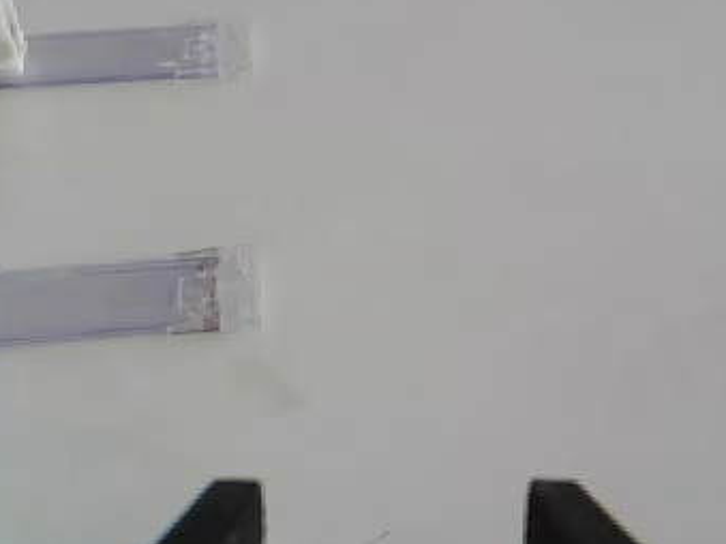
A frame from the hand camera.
the depth at point (281, 354) in cm?
Answer: 39.6
Depth to point (500, 159), please. Report lengths in cm.
Answer: 46.1
How far apart, point to point, are point (281, 354) and point (43, 58) in cm?
Answer: 20.6
Is the gap between the camera and point (407, 22) smaller than 30 cm? (Y/N)
Answer: N
Find the real distance, not the image one, between point (363, 170) and point (500, 159). Report lengths in cm.
Answer: 6.0
